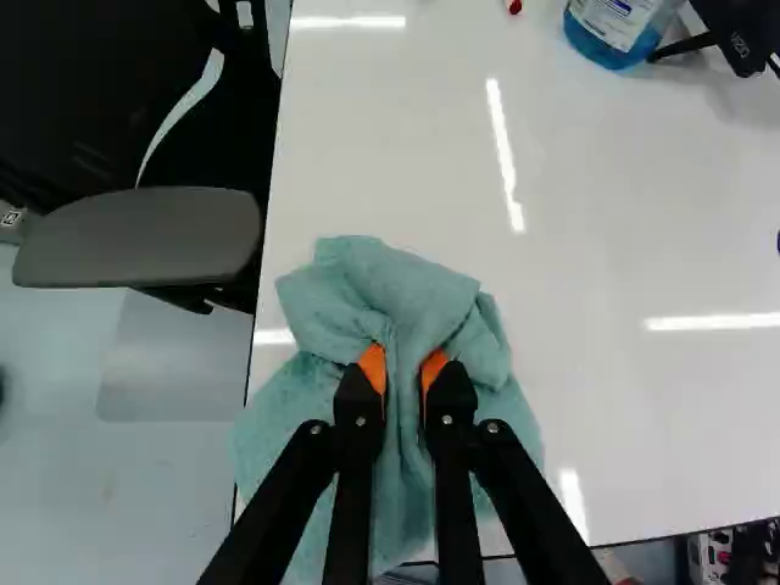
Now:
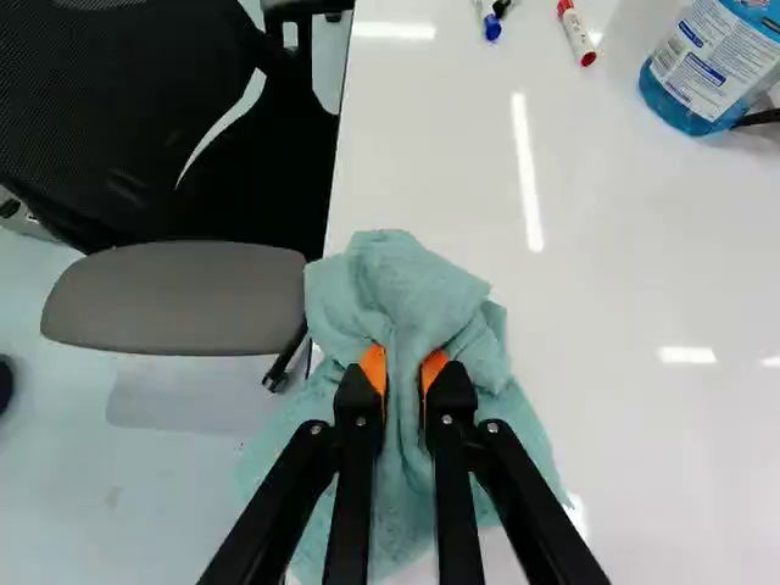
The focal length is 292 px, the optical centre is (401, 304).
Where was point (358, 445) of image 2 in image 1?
on the gripper
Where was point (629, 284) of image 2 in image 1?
[550, 197]
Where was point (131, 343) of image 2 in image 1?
[94, 277]
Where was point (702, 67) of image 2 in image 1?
[610, 0]
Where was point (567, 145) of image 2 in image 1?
[495, 84]
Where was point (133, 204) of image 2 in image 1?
[98, 177]
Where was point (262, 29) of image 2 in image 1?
[216, 10]
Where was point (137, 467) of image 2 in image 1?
[130, 460]
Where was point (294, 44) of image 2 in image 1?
[249, 23]
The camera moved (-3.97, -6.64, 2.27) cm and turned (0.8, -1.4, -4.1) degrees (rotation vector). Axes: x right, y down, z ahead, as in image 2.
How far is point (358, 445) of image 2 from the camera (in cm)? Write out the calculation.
Match in image 1: it moves with the camera, so can't triangulate
Depth by eye ≈ 11.7 cm
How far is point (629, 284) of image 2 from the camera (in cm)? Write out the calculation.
Match in image 1: (550, 197)
Lens distortion: small
With the camera's turn undone = (550, 197) rotated by (-0.8, 1.4, 4.1) degrees = (566, 211)
Disparity in y = 211 − 284 = -73 px
Pixels from centre = 211 − 304 = -93 px
Depth = (focal length × move down − pixels from centre × move ahead) ÷ disparity = (292 × (-6.64) − (-93) × 2.27) ÷ (-73) = (-1938.88 − (-211.11)) ÷ (-73) = -1727.77 ÷ (-73) = 23.7 cm
